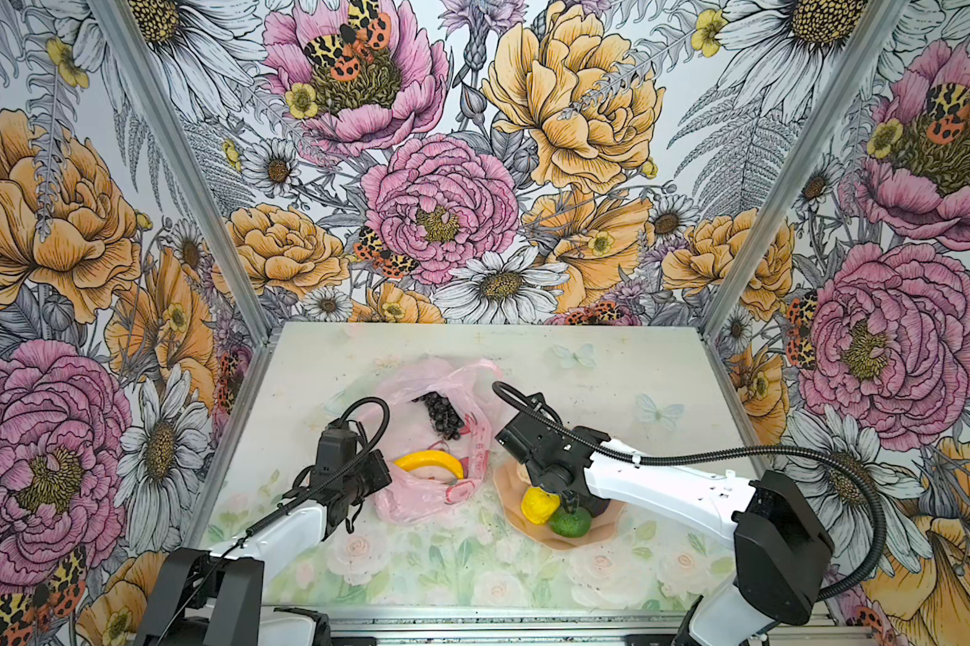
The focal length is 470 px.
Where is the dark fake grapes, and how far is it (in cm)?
(447, 421), 102.0 cm
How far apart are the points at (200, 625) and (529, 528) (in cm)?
57.0
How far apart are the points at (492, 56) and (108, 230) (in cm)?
68.8
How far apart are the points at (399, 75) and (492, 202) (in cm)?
29.4
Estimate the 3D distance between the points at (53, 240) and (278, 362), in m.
0.57
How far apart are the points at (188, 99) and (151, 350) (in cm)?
45.7
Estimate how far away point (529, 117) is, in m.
0.88
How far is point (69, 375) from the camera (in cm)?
66.7
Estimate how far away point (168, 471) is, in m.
0.89
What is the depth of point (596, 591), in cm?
82.8
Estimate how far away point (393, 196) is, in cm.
99.0
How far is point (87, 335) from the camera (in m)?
0.70
